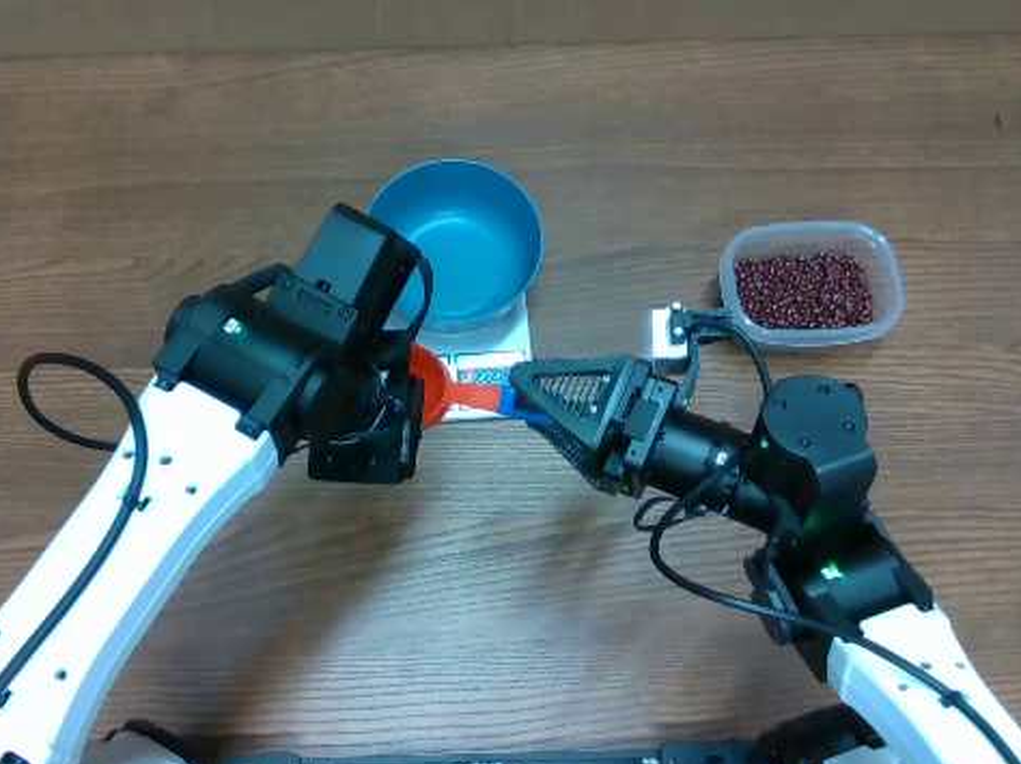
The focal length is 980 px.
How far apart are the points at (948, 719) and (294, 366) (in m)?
0.38
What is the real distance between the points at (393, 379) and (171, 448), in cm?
21.6
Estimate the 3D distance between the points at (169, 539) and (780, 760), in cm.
49.5
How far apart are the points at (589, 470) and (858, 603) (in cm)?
21.1
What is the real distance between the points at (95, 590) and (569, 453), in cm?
39.4
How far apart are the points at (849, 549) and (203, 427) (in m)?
0.39
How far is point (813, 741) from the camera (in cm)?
68.7
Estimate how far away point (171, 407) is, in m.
0.45
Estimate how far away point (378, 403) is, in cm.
60.4
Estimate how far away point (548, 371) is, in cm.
64.2
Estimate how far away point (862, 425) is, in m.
0.55
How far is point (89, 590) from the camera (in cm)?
41.7
